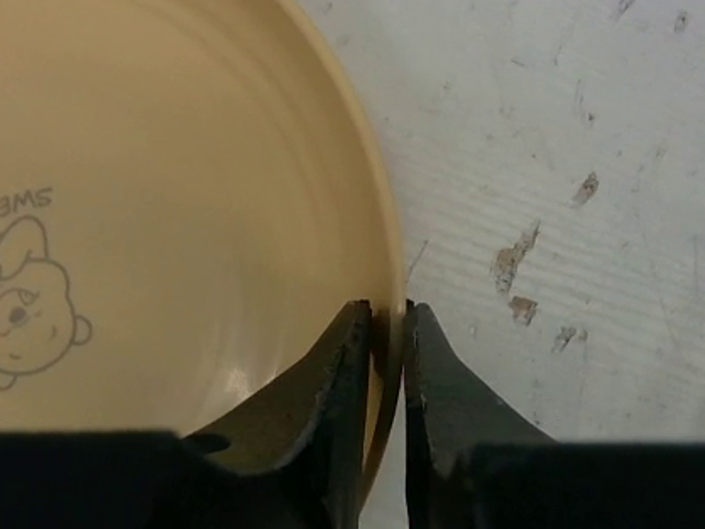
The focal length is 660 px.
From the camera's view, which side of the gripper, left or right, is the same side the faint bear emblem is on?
left

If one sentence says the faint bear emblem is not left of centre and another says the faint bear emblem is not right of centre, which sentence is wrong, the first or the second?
the first

